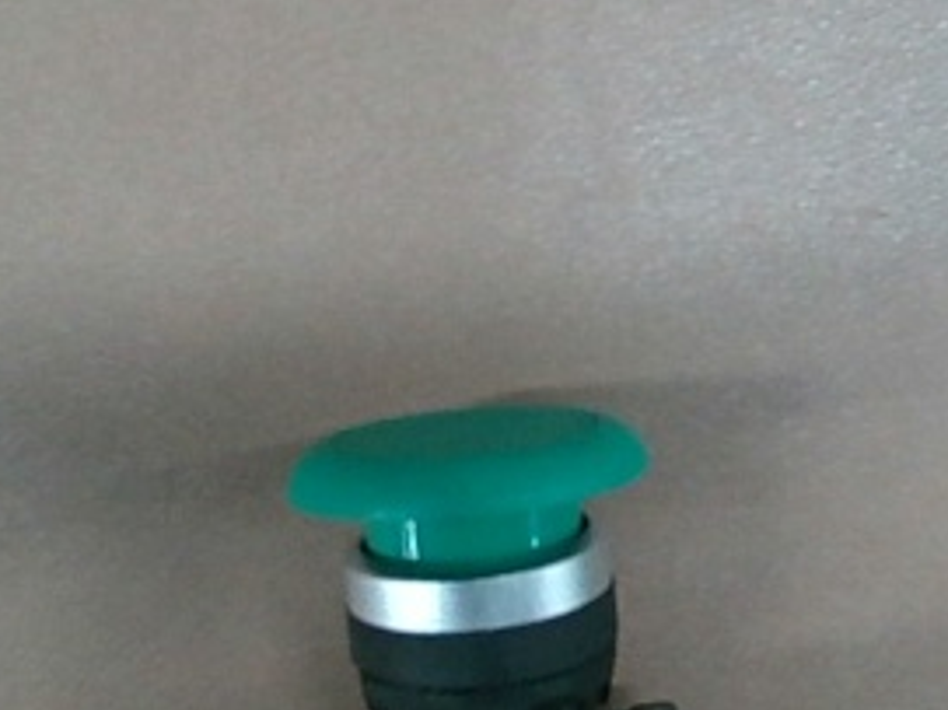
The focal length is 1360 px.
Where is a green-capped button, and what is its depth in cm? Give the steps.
Location: (470, 491)
Edges: (292, 491), (606, 491)
Apparent span = 606 - 292 = 314 px
Real span ~ 3.3 cm
Depth = focal length * real span / apparent span = 1360 * 3.3 / 314 = 14.3 cm
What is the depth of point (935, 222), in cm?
17.1
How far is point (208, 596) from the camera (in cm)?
17.4
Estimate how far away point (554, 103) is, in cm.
17.0
